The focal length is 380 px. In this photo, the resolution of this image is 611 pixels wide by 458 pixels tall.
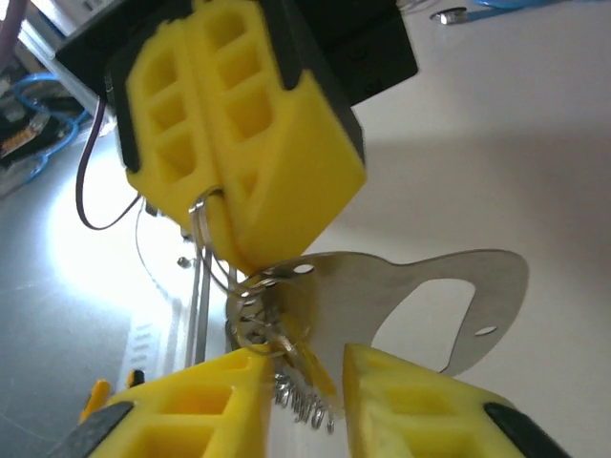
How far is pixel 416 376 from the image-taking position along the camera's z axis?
0.07 m

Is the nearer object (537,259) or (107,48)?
(107,48)

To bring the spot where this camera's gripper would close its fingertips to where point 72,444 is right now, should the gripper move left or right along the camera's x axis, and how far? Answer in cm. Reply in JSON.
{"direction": "left", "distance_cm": 3.5}

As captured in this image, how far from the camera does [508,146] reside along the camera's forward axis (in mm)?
339

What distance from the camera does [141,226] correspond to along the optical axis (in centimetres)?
46.9

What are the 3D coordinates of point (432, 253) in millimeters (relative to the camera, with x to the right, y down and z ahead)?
(104, 20, 301)

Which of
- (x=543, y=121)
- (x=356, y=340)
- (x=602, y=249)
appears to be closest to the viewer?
(x=356, y=340)

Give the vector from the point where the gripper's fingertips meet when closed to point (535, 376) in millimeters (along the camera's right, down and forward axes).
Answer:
(139, 56, 131)

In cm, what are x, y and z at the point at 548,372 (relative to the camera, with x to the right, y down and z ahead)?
(14.7, 8.7, 22.3)

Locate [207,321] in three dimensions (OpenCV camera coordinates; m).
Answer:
(-0.087, 0.084, 0.340)

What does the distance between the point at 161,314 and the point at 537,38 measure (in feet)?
1.65

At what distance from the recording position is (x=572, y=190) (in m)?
0.29

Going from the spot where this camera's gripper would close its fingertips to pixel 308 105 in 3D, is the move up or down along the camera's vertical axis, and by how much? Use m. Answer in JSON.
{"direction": "up", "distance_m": 0.058}

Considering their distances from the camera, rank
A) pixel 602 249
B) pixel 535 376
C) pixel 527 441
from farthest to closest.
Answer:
pixel 602 249 → pixel 535 376 → pixel 527 441

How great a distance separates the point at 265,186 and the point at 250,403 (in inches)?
1.58

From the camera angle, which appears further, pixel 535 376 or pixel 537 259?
pixel 537 259

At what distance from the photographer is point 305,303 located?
0.09m

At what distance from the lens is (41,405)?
345mm

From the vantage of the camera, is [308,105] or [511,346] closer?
[308,105]

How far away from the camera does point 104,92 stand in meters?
0.12

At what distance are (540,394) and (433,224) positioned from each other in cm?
14.4

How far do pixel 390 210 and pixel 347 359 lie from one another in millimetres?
270

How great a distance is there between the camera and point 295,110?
74 mm

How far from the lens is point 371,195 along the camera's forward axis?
0.36 meters

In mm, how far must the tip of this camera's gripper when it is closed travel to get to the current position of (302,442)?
189

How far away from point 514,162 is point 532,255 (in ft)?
0.32

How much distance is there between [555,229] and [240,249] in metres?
0.28
